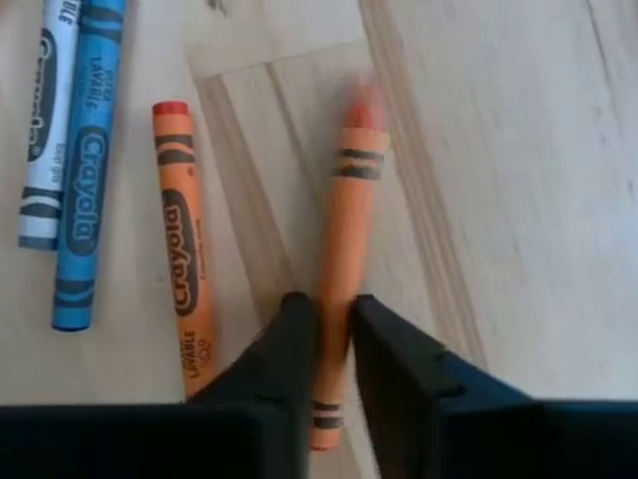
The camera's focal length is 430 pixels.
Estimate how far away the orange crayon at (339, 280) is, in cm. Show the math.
Actual size ≈ 8.8 cm
Edge pixels: (312, 450), (372, 86)
Apparent size = √((372 − 312)² + (450 − 86)²) = 369 px
Depth = focal length × actual size / apparent size = 430 × 8.8 / 369 = 10.3 cm
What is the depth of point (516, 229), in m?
0.110
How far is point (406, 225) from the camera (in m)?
0.108
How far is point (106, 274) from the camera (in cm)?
10.3
